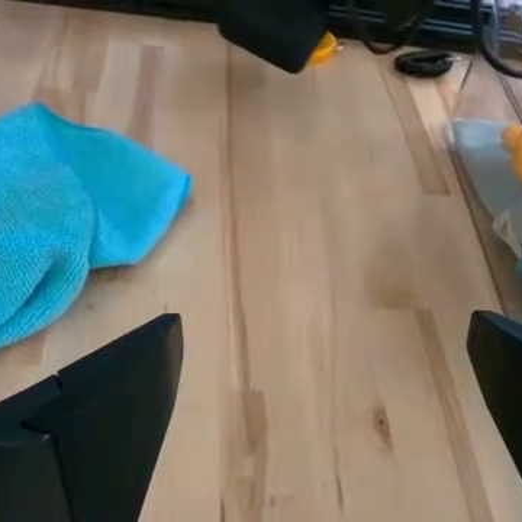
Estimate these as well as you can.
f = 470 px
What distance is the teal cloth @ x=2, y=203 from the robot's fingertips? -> 203 mm
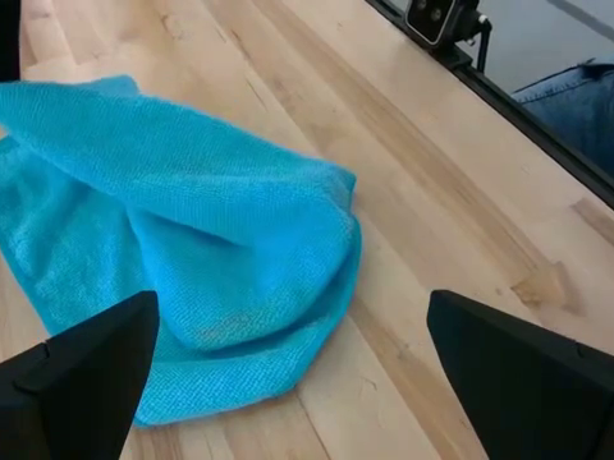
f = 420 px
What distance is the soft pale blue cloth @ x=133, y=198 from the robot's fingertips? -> 148 mm
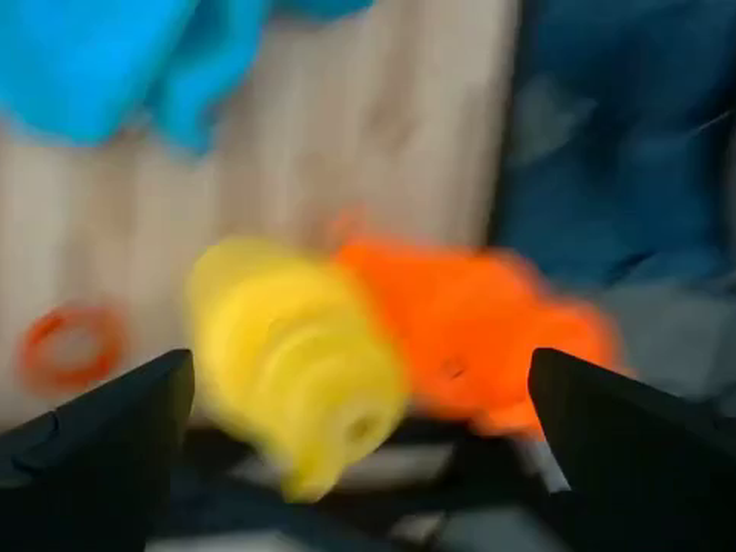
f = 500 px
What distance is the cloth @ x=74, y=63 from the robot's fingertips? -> 220 mm
